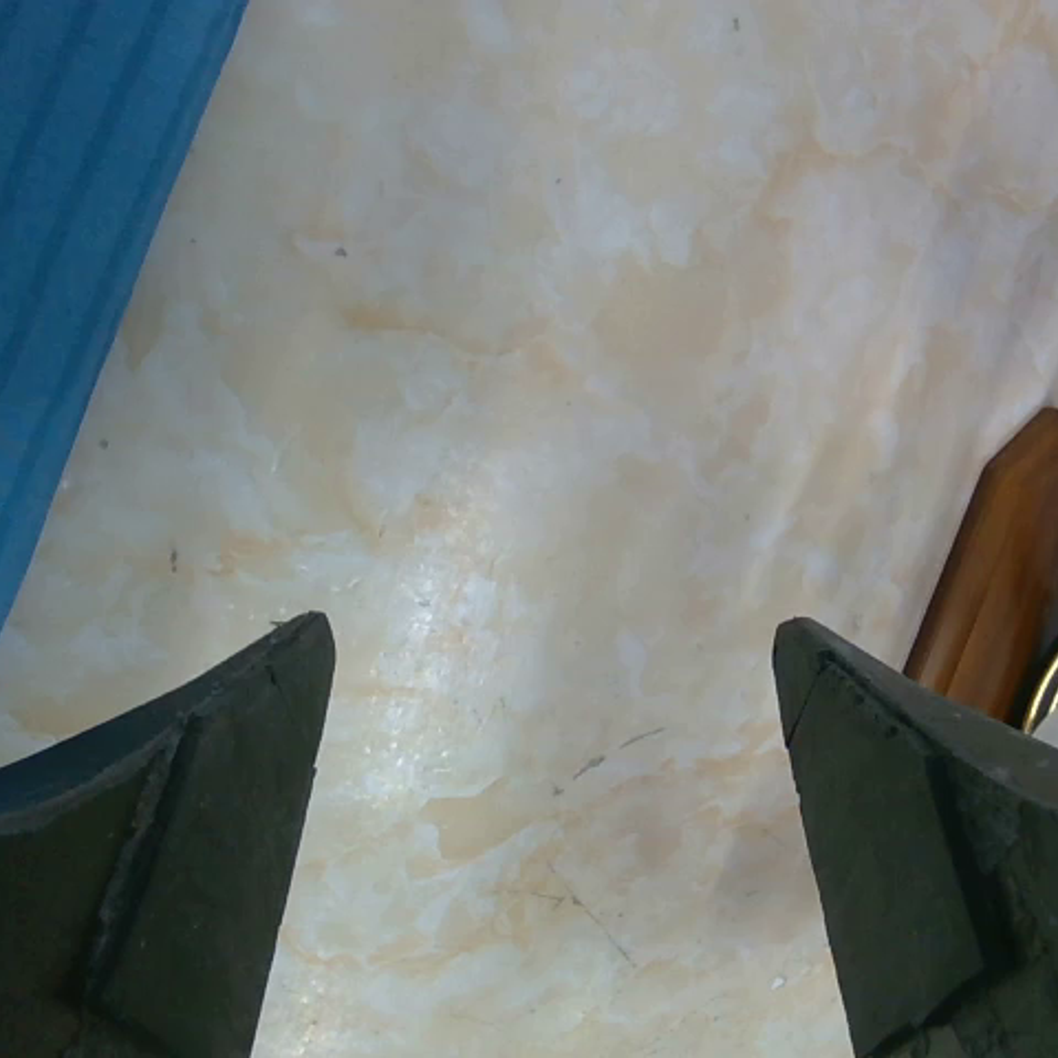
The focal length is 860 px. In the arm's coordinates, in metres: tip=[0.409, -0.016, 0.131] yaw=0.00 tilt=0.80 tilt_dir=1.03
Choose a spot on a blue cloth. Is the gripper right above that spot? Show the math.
Blue cloth: at (12, 133)
Going straight down, the gripper lands at: (376, 526)
Error right in the picture ≈ -0.078 m
Error up in the picture ≈ 0.093 m
Picture right, in the arm's axes = (cos(yaw), sin(yaw)) = (cos(0.00), sin(0.00)) = (1.000, 0.000)
Picture up, in the arm's axes = (-sin(yaw), cos(yaw)) = (0.000, 1.000)
Move = error right × picture right + error up × picture up = -0.078 × (1.000, 0.000) + 0.093 × (0.000, 1.000) = (-0.078, 0.093) m
Target = tip + move = (0.409, -0.016) + (-0.078, 0.093) = (0.331, 0.077) m
Distance to move = √((-0.078)² + 0.093²) = 0.121 m
Lined up (within 0.02 m)? 0.121 ≥ 0.02, so no
